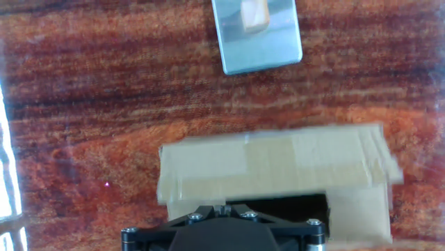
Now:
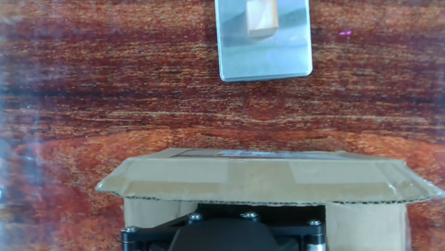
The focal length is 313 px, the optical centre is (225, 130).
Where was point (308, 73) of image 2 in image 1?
[299, 59]
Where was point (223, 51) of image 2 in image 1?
[224, 47]
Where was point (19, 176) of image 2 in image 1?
[57, 176]
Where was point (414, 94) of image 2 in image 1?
[391, 67]
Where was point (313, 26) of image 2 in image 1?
[299, 16]
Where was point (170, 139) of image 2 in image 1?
[186, 130]
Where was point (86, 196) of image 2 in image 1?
[118, 187]
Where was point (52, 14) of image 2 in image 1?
[70, 31]
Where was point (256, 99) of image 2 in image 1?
[256, 87]
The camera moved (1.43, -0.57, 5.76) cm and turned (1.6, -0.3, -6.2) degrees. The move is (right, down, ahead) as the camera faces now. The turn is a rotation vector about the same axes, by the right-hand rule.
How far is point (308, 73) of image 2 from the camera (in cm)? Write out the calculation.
In image 1: (299, 59)
Lens distortion: small
Corrected for the turn = (299, 59) rotated by (-1.6, 0.3, 6.2) degrees = (307, 76)
Parallax in y = 76 - 73 = 3 px, too small to triangulate
Depth ≈ 36.0 cm
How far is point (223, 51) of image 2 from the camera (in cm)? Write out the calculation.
In image 1: (224, 47)
Lens distortion: small
Corrected for the turn = (224, 47) rotated by (-1.6, 0.3, 6.2) degrees = (234, 57)
Parallax in x = 234 - 223 = 11 px
Pixels from centre = 234 - 225 = 9 px
Depth = (focal length * move right - pixels from centre * move ahead) / parallax = (313 * 1.43 - 9 * 5.76) / 11 = (447.59 - 51.84) / 11 = 395.75 / 11 = 36.0 cm
